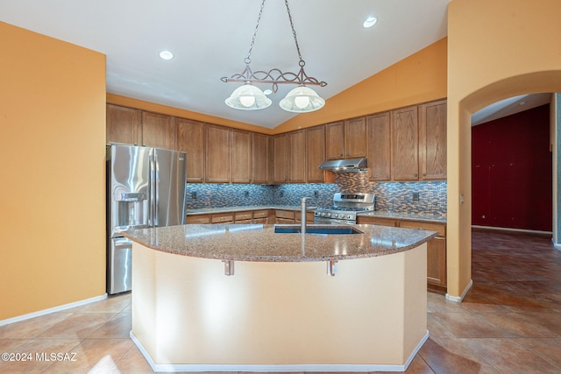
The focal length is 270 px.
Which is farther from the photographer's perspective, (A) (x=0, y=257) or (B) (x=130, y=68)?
(B) (x=130, y=68)

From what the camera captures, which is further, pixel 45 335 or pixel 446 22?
pixel 446 22

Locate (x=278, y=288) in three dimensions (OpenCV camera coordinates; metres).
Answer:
(-0.01, 0.69, 1.84)

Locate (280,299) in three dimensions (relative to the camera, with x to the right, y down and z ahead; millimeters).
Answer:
(-3, 768, 1835)

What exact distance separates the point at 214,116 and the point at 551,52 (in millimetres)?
4410

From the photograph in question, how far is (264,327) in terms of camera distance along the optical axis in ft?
6.07

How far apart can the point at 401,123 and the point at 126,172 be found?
146 inches

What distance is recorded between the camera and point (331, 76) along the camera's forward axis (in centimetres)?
423

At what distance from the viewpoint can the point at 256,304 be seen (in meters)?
1.84

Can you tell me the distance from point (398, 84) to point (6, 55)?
4656 millimetres

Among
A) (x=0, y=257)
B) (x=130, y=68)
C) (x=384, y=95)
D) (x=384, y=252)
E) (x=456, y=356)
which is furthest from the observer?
(x=384, y=95)

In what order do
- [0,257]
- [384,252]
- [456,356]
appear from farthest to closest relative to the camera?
[0,257] → [456,356] → [384,252]

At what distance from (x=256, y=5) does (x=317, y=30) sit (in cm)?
84

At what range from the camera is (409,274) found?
1.94 meters

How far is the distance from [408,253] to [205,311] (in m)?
1.48

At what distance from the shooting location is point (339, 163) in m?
4.45

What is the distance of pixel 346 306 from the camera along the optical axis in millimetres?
1838

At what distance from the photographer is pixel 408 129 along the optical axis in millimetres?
3811

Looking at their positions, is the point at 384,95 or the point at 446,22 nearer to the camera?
the point at 446,22

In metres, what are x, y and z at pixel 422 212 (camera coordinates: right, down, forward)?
(2.06, 0.37, 3.93)

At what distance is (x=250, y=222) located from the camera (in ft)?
16.2

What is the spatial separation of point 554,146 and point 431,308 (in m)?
5.63

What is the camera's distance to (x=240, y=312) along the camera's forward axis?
1.85 m
